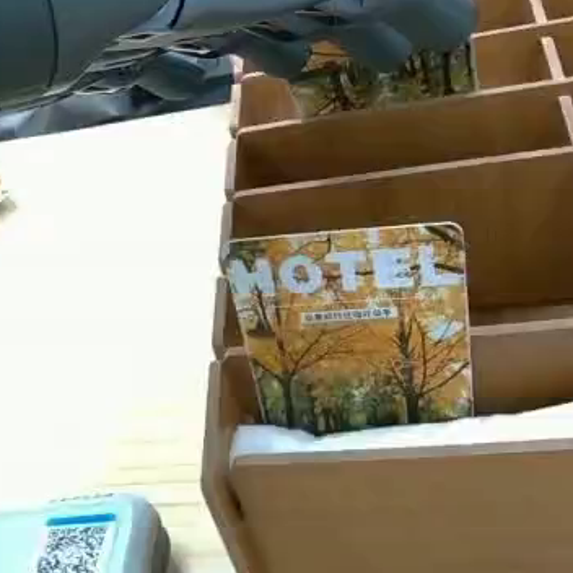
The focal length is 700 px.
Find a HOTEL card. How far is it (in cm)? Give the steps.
Pixel: (350, 328)
Edges: (243, 339), (468, 318)
Span in pixels = √((468 - 243)² + (339 - 318)²) = 226 px
True span ≈ 5.4 cm
Distance = focal length · true span / span in pixels = 700 · 5.4 / 226 = 16.7 cm
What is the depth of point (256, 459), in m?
0.160
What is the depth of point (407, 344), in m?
0.166
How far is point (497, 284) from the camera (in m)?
0.213
